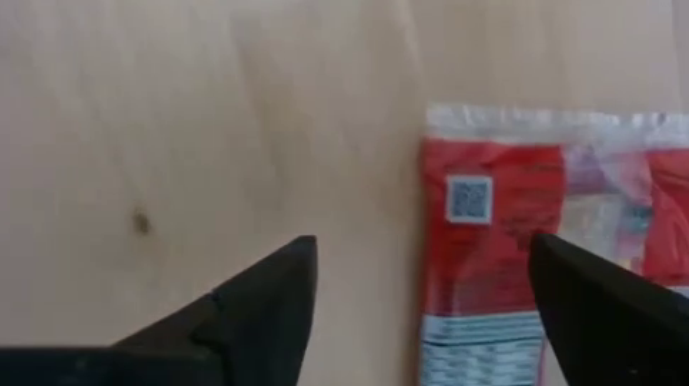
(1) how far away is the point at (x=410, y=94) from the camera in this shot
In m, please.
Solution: approximately 0.125 meters
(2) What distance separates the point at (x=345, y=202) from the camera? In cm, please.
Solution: approximately 12.7 centimeters
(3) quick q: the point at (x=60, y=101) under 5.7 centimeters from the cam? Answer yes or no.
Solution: no
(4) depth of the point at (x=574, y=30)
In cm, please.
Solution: approximately 13.4 centimeters
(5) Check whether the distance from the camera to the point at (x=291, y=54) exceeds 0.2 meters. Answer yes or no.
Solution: no
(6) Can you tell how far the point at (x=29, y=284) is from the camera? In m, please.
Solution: approximately 0.111 meters
